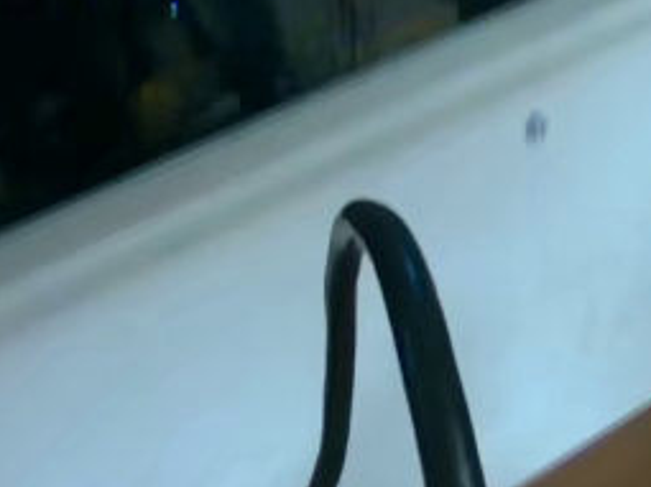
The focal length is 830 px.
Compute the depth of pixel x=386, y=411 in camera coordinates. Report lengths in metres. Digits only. 0.613
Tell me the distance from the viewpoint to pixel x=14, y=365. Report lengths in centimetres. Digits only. 49.1
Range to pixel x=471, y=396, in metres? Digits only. 0.642
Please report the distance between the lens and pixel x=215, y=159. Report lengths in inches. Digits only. 20.4
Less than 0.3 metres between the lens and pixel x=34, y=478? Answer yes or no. no
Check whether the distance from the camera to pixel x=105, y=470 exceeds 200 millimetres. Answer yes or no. yes
